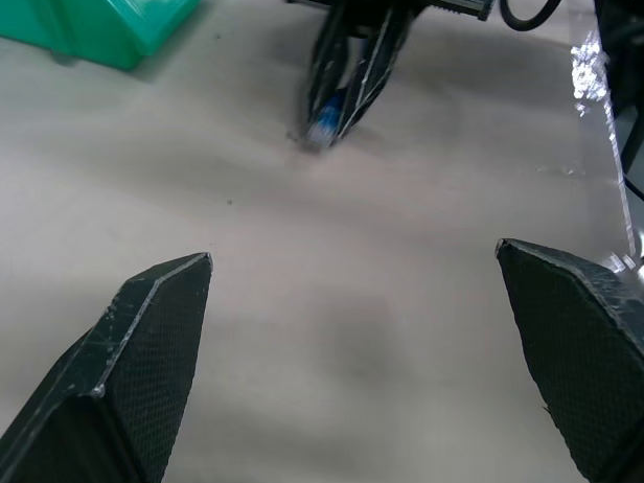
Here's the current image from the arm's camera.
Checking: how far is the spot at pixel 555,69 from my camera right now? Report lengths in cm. about 25.0 cm
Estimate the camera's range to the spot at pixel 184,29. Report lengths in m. about 0.242 m
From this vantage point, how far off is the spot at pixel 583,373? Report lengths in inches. about 2.7 in
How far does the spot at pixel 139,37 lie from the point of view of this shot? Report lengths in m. about 0.205 m
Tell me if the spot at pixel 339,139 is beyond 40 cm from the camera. nope
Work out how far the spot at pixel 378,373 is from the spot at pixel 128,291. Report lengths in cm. about 9.3 cm
